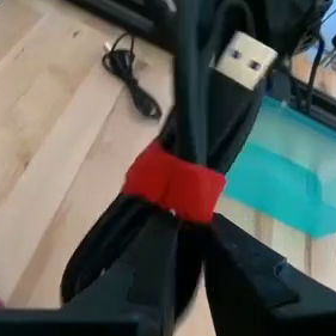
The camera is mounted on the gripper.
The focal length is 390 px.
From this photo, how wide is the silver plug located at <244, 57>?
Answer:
0.5 inches
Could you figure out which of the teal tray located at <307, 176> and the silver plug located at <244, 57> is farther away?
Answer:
the teal tray
